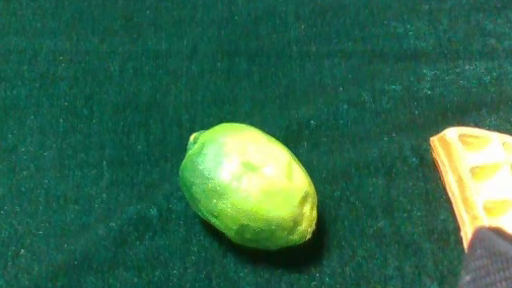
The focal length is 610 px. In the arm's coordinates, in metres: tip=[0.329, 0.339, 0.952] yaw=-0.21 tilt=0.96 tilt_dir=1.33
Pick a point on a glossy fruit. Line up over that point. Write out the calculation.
Glossy fruit: at (242, 180)
Where the gripper would land: below the image
Error right in the image ≈ 0.032 m
Error up in the image ≈ 0.108 m
Image right, in the arm's axes = (cos(yaw), sin(yaw)) = (cos(-0.21), sin(-0.21)) = (0.978, -0.208)
Image up, in the arm's axes = (-sin(yaw), cos(yaw)) = (0.208, 0.978)
Move = error right × image right + error up × image up = 0.032 × (0.978, -0.208) + 0.108 × (0.208, 0.978) = (0.054, 0.099) m
Target = tip + move = (0.329, 0.339) + (0.054, 0.099) = (0.383, 0.438) m
Distance to move = √(0.054² + 0.099²) = 0.113 m
Lined up to begin with (within 0.02 m)? 0.113 ≥ 0.02, so no
